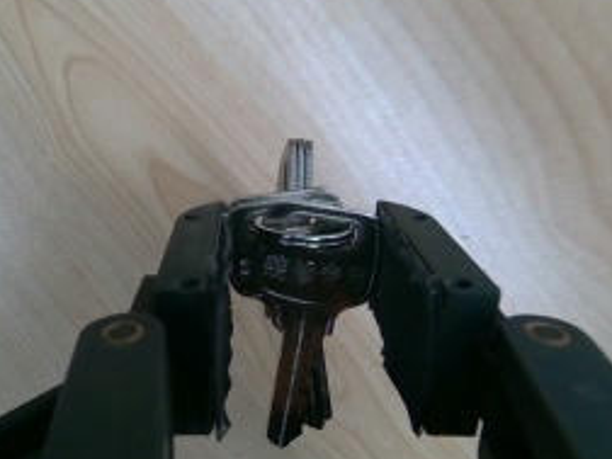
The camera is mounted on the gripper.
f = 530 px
1. Is the spot at (285, 273) nearer the camera than the spot at (81, 222), or is it the reverse?
the spot at (285, 273)
2. Check whether the distance from the camera to the spot at (108, 98) is below 10cm.
nope
3. Check whether the distance from the camera to the spot at (516, 30) exceeds 7.4cm.
yep
4. Guess how far the spot at (525, 180) is from the lens. A rough figure will do.
around 19cm
5. If I'm looking through this camera, how far away is the spot at (285, 66)? A rough figure will do.
around 17cm
6. Need depth of the spot at (350, 105) from the camera. A rough figure will do.
around 18cm
7. What distance separates the spot at (285, 273) from the spot at (525, 180)? A rough figure will do.
around 13cm
